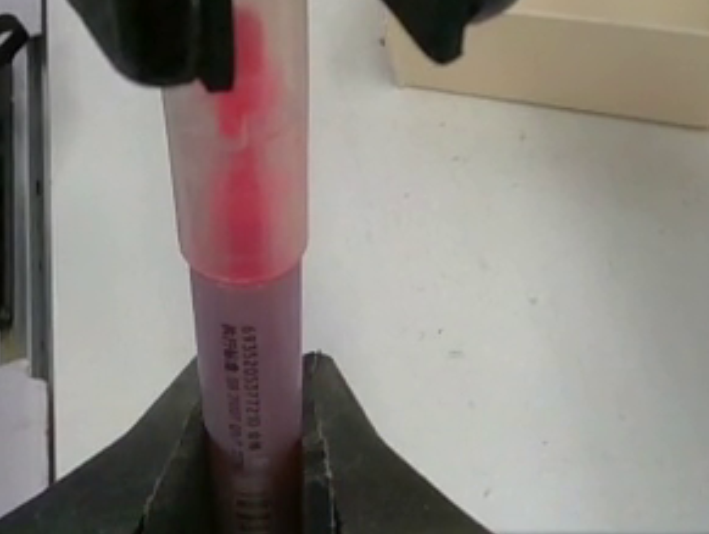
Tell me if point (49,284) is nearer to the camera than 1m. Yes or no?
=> yes
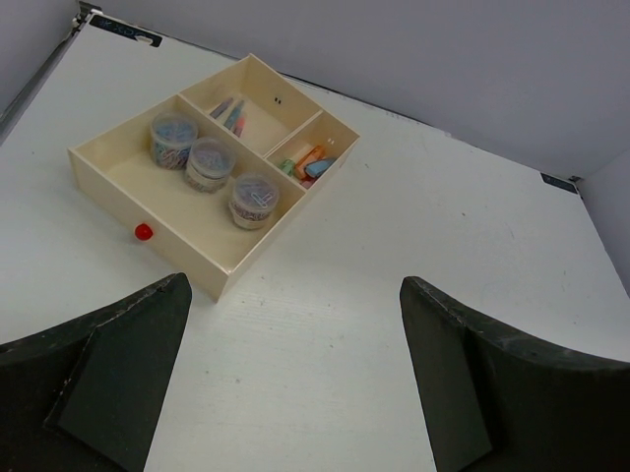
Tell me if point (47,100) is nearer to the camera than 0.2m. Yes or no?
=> no
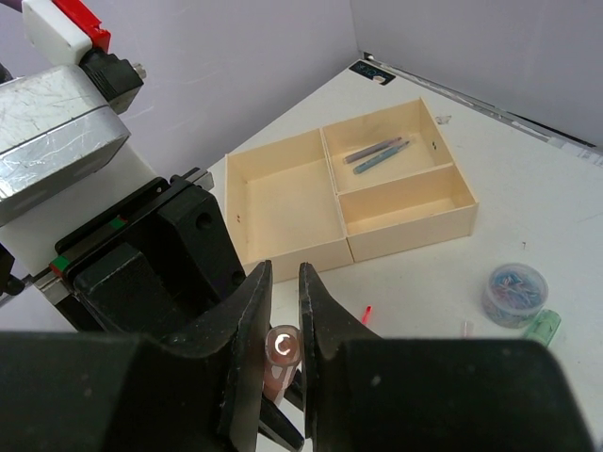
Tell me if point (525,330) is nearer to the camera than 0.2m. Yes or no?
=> no
